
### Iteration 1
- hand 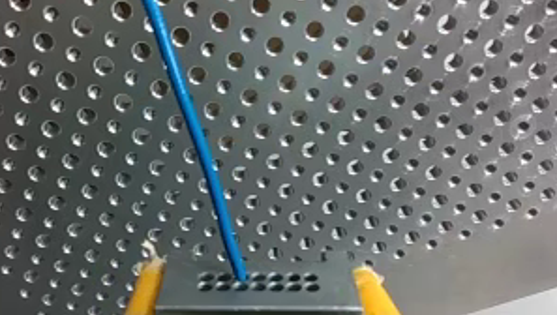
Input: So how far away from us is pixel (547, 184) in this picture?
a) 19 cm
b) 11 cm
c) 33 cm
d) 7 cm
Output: c
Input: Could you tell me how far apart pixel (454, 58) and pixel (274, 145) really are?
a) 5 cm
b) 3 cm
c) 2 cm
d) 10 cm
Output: d
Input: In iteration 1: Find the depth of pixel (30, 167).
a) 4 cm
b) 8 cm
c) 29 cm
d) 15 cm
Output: c

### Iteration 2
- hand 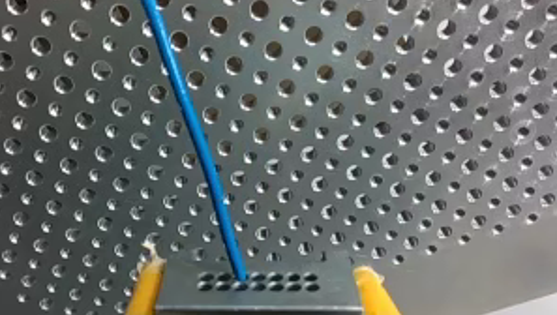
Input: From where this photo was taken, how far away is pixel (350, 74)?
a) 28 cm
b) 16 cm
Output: a
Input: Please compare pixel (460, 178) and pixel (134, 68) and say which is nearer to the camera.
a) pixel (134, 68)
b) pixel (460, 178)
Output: a
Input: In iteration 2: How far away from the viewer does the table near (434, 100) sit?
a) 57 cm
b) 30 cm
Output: b
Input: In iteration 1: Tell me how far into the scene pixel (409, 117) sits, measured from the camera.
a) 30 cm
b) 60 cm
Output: a
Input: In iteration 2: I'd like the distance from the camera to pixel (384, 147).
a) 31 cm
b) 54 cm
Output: a
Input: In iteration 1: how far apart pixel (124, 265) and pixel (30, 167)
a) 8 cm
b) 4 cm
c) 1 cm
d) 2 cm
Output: a
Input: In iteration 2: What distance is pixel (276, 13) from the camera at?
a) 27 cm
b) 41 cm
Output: a
